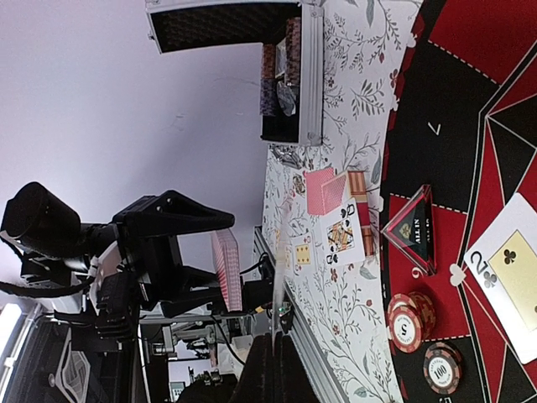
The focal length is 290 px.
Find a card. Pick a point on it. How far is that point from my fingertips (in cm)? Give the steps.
Where the fingertips would meet: pixel (273, 346), depth ≈ 9.3 cm
Card: pixel (340, 224), depth ≈ 30.2 cm
Ahead = object depth − fingertip depth = 30.2 − 9.3 = 20.9 cm
Right of the fingertips ≈ 7.4 cm
Down from the fingertips ≈ -2.6 cm
Total distance = √(ahead² + right² + down²) = √(20.9² + 7.4² + (-2.6)²) = 22.3 cm
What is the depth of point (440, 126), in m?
0.18
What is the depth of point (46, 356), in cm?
231.6
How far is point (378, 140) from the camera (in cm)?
26.2
